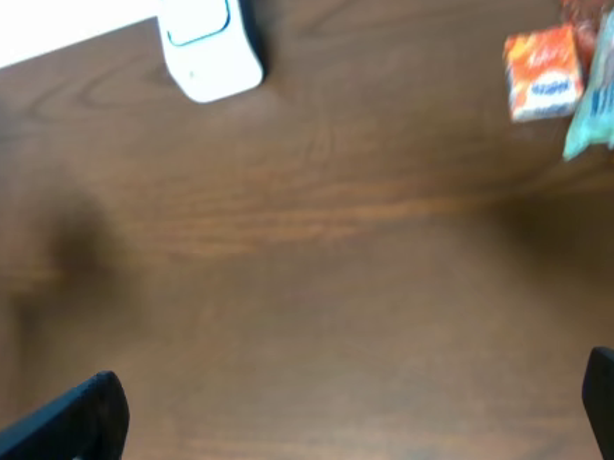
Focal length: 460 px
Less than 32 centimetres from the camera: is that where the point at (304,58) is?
No
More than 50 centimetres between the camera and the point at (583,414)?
No
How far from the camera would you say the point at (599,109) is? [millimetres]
That's 315 millimetres.
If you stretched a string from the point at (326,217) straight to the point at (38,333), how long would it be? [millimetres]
Estimated: 324 millimetres.
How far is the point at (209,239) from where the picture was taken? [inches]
Somewhere near 17.7 inches.
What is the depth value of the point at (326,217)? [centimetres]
Estimated at 41.3 centimetres.
